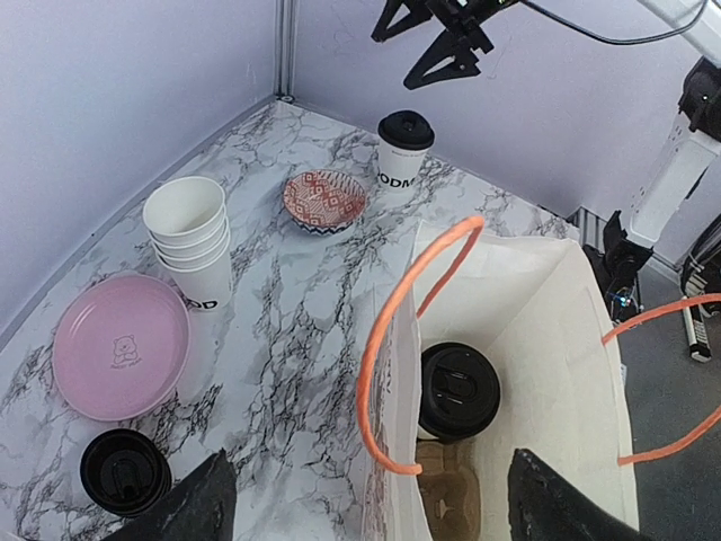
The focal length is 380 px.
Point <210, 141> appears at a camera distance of 66.1 centimetres.
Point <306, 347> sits 45.5 centimetres from the camera.
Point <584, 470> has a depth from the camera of 18.4 centimetres.
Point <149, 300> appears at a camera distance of 44.5 centimetres.
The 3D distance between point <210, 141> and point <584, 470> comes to 74.9 centimetres.
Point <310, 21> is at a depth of 67.7 centimetres.
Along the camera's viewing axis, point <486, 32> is 55.4 centimetres out.
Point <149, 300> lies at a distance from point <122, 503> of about 26.2 centimetres.
